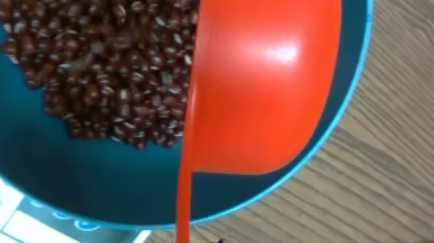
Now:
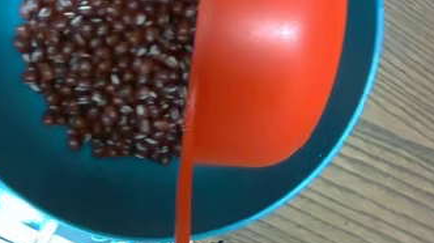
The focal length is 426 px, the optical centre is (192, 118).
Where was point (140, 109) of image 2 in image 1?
[123, 93]
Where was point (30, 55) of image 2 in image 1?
[12, 26]
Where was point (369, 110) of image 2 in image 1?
hidden
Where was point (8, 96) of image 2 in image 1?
out of view
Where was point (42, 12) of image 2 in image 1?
out of view
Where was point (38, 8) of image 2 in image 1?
out of view
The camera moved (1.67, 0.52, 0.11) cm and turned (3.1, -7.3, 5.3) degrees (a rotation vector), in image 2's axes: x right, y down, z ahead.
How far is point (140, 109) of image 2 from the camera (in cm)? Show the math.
Match in image 1: (123, 93)
Lens distortion: small
Without the rotation = (123, 93) rotated by (-3.1, 7.3, -5.3) degrees = (177, 120)
Parallax in x = 177 - 140 = 37 px
Pixels from centre = 177 - 192 = -15 px
Depth = (focal length * move right - pixels from centre * move ahead) / parallax = (426 * 1.67 - (-15) * 0.11) / 37 = (711.42 - (-1.65)) / 37 = 713.07 / 37 = 19.3 cm
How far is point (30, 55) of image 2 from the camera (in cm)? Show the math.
Match in image 1: (12, 26)
Lens distortion: small
Without the rotation = (12, 26) rotated by (-3.1, 7.3, -5.3) degrees = (68, 67)
Parallax in x = 68 - 30 = 38 px
Pixels from centre = 68 - 192 = -124 px
Depth = (focal length * move right - pixels from centre * move ahead) / parallax = (426 * 1.67 - (-124) * 0.11) / 38 = (711.42 - (-13.64)) / 38 = 725.06 / 38 = 19.1 cm
